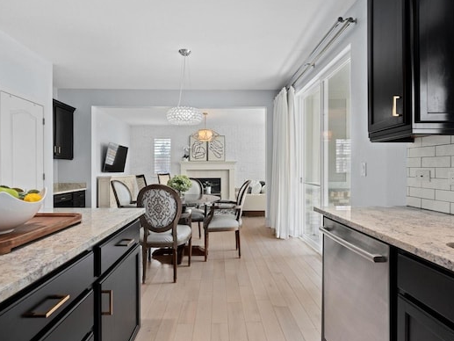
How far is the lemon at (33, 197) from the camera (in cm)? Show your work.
Edges: (23, 197), (41, 197)
Real size ≈ 6.8 cm
Size in the image = 41 - 23 = 18 px
Focal length ≈ 310 px
Depth = focal length * real size / size in the image = 310 * 6.8 / 18 = 117.1 cm
